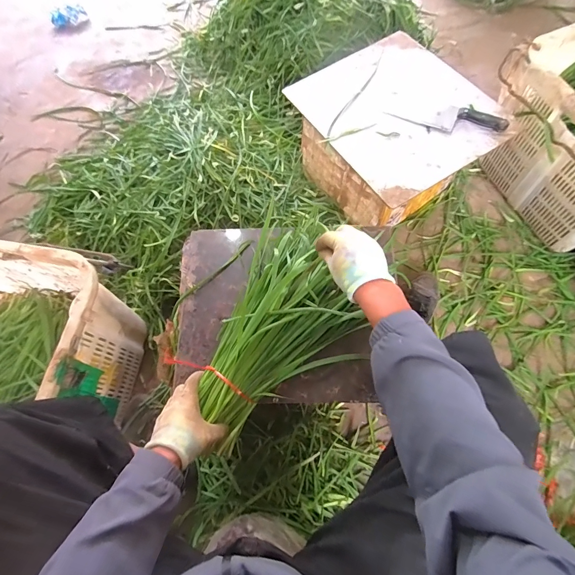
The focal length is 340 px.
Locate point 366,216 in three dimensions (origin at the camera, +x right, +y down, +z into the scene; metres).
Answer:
(0.221, -0.197, 0.944)

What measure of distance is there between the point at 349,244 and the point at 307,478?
23.06 inches

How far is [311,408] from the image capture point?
862mm

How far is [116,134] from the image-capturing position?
4.188 ft

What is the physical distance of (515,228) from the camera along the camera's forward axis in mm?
990

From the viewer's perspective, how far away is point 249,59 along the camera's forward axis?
4.069 ft

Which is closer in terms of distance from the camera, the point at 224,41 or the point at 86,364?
the point at 86,364

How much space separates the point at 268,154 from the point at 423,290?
2.172 ft

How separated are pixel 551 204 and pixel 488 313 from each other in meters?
0.326

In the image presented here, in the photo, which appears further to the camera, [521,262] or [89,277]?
[521,262]

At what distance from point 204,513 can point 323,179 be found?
0.941 meters

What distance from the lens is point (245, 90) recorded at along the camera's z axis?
1.238 m

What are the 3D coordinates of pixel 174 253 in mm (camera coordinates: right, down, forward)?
(-327, -100, 977)

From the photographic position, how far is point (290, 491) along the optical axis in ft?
2.468

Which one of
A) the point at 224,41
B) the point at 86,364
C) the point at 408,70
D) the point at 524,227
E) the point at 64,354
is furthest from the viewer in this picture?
the point at 224,41

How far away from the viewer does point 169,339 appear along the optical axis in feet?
2.316

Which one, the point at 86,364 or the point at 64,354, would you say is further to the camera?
the point at 86,364

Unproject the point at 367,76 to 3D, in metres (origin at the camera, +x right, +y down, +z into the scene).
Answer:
(0.213, -0.558, 0.893)

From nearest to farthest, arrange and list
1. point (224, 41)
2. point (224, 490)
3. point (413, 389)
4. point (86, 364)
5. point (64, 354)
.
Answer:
1. point (413, 389)
2. point (64, 354)
3. point (86, 364)
4. point (224, 490)
5. point (224, 41)

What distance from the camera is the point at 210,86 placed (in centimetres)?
132.1

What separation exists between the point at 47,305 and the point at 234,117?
825 mm

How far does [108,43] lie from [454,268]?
69.12 inches

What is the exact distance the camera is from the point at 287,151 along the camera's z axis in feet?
3.777
